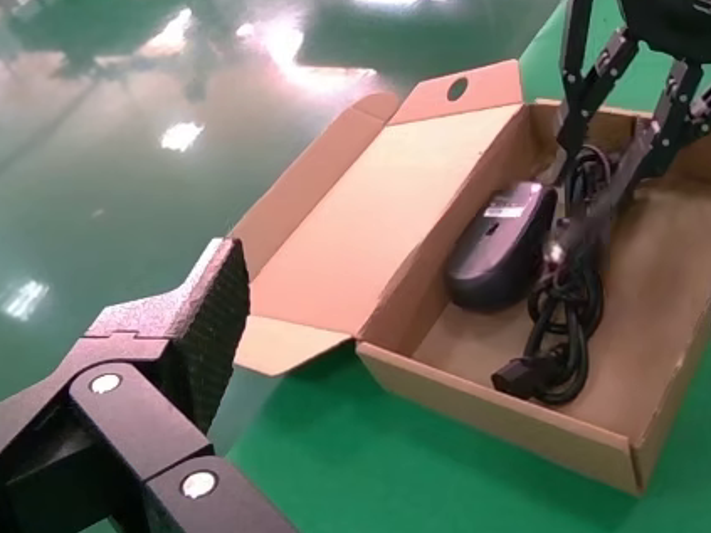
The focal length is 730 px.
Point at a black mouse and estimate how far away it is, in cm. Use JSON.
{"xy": [495, 254], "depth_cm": 48.7}
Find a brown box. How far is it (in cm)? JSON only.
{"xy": [528, 412], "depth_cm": 38.9}
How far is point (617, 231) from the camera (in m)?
0.506
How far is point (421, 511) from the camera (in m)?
0.421
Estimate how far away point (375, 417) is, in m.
0.473
